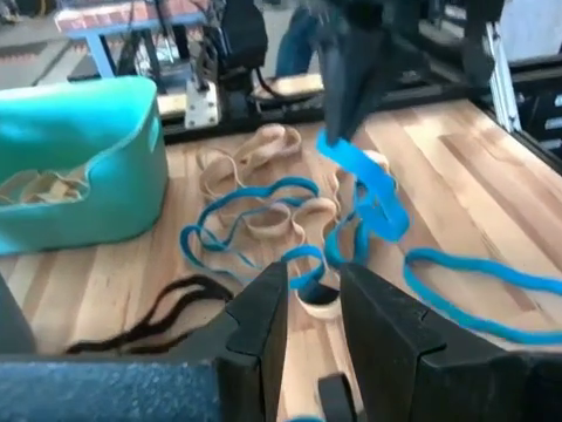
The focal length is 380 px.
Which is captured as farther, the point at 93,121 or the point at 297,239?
the point at 93,121

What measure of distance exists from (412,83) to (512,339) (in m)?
0.449

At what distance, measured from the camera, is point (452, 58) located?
10.15 inches

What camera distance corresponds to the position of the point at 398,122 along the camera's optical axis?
560mm

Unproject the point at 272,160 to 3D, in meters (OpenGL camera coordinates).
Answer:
(-0.012, 0.068, -0.510)

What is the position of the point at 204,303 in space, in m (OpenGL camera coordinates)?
(-0.070, -0.084, -0.347)

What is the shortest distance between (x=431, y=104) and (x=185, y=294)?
0.472 m

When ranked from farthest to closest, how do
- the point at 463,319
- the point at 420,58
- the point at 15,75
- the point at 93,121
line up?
the point at 15,75
the point at 93,121
the point at 463,319
the point at 420,58

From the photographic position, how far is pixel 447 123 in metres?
0.544

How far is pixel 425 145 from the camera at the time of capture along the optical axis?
1.667 feet

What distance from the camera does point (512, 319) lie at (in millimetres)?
307

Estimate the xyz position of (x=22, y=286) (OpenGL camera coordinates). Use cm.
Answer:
(-26.2, -7.7, -38.3)

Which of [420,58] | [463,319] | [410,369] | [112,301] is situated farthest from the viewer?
[112,301]

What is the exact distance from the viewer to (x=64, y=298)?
367mm

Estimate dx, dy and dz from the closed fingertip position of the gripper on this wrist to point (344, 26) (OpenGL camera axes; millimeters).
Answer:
(28, 131, -119)

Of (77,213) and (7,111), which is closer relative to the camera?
(77,213)

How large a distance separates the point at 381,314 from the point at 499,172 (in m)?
0.453

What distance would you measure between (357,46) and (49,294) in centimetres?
35.9

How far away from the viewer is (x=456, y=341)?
0.062 m

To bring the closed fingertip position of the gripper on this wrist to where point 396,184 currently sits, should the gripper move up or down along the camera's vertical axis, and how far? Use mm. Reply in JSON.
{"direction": "up", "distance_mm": 51}

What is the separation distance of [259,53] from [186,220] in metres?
0.242

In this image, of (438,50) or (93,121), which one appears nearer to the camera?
(438,50)

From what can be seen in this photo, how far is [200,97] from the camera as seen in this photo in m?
0.633

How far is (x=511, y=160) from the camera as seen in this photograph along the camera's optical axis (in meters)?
0.468

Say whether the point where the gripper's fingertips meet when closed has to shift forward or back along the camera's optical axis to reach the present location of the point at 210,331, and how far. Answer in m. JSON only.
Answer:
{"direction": "back", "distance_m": 0.044}

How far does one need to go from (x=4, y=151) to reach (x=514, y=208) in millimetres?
634

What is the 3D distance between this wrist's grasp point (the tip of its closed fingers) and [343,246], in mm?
272
